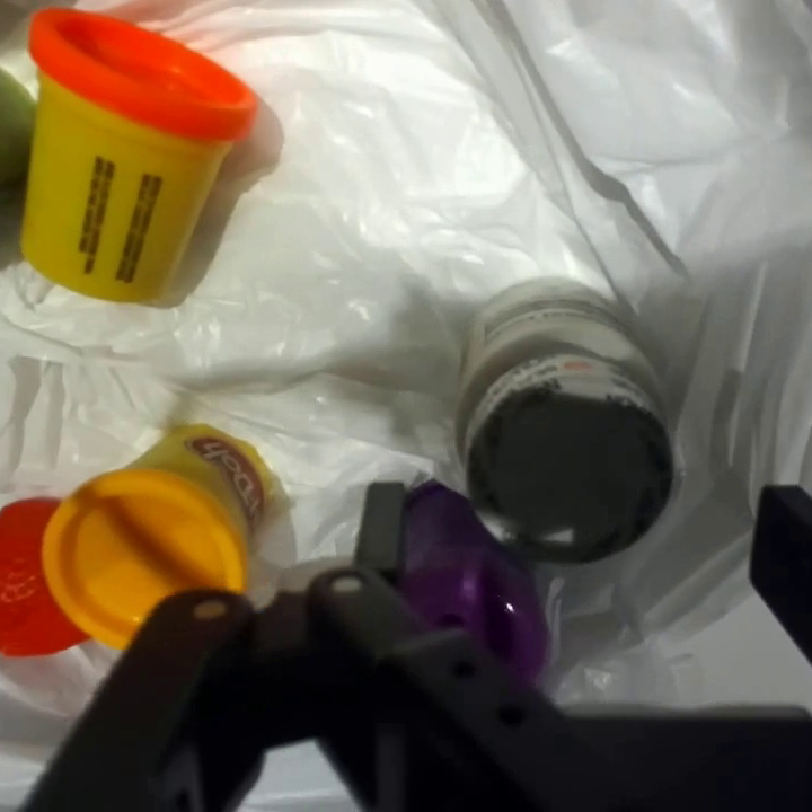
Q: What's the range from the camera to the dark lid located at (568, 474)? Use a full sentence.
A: As far as I can tell, the dark lid located at (568, 474) is 6 inches from the camera.
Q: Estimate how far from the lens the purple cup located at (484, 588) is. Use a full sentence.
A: The purple cup located at (484, 588) sits 8 inches from the camera.
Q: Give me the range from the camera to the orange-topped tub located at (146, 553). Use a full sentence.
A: From where the picture was taken, the orange-topped tub located at (146, 553) is about 8 inches away.
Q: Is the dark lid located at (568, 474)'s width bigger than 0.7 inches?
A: Yes.
